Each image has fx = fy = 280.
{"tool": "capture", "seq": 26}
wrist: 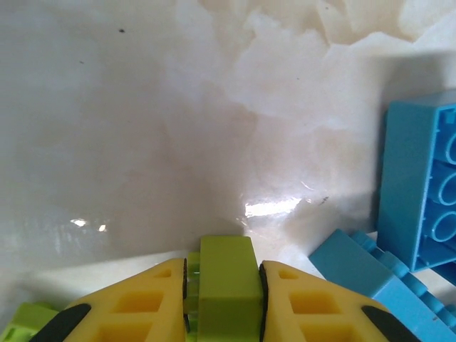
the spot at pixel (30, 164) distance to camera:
8.5 cm
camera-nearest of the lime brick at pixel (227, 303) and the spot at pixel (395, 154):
the lime brick at pixel (227, 303)
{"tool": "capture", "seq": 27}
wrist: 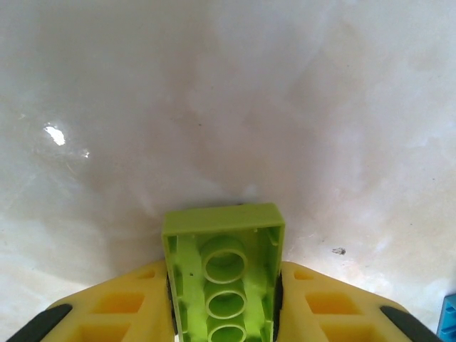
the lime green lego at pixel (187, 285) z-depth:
8.3 cm
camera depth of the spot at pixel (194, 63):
6.6 cm
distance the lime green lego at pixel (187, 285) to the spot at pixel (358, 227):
6.2 cm
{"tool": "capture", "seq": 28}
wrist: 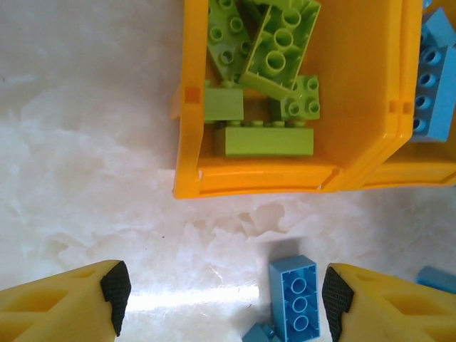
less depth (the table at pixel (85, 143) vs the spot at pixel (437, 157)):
the table at pixel (85, 143)
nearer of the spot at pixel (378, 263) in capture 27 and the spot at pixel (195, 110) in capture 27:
the spot at pixel (195, 110) in capture 27
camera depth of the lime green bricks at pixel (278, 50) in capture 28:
17.6 cm
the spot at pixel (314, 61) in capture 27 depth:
7.0 cm
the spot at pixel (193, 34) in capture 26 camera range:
8.3 cm
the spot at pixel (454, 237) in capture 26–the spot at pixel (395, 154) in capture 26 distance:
4.5 cm
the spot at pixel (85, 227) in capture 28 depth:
18.9 cm
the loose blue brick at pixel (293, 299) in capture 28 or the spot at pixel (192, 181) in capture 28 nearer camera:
the spot at pixel (192, 181) in capture 28
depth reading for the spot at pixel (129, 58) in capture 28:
18.7 cm
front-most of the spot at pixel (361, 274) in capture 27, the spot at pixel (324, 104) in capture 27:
the spot at pixel (324, 104) in capture 27
